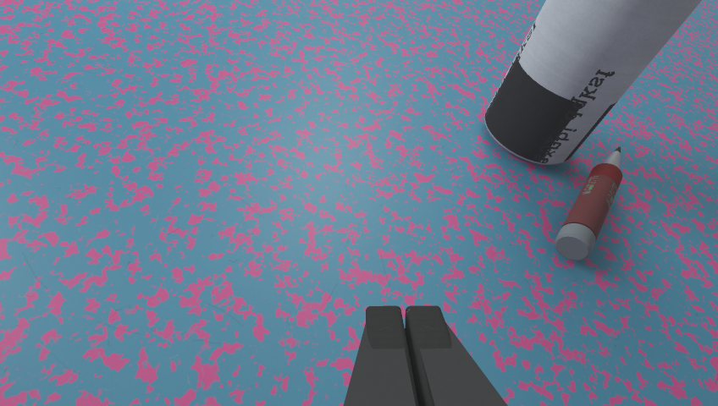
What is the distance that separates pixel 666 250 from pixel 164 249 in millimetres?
225

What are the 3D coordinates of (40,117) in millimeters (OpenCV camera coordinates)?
(-137, -37, 172)

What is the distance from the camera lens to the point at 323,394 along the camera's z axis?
0.409 feet

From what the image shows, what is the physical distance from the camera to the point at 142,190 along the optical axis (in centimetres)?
15.9

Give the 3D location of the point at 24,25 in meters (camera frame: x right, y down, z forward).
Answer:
(-0.173, -0.092, 0.208)

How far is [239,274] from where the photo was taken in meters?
0.144

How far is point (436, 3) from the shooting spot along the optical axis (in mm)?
325

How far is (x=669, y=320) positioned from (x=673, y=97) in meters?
0.213

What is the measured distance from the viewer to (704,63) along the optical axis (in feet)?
1.168

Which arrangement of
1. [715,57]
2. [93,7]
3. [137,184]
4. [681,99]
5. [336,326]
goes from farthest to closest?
1. [715,57]
2. [681,99]
3. [93,7]
4. [137,184]
5. [336,326]

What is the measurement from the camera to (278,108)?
0.675ft

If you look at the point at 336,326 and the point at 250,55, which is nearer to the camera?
the point at 336,326

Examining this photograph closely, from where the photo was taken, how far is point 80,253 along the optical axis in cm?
13.8

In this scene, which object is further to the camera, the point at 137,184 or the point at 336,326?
the point at 137,184

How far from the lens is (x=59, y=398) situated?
11.1 cm

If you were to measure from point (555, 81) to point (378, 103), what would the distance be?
0.089 metres

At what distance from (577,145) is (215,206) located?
17.9 centimetres
